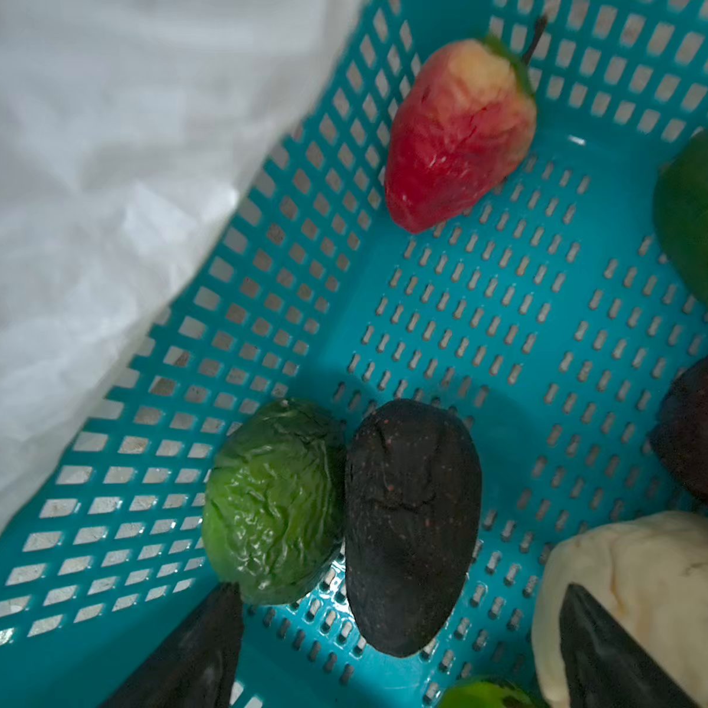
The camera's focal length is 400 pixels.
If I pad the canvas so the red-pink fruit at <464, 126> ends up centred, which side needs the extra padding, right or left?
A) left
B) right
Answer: B
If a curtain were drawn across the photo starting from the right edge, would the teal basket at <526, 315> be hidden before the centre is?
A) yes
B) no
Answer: A
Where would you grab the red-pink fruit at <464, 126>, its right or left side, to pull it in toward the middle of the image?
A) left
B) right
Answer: A
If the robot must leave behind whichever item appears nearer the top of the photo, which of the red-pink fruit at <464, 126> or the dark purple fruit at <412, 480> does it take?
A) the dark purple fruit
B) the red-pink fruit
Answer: A
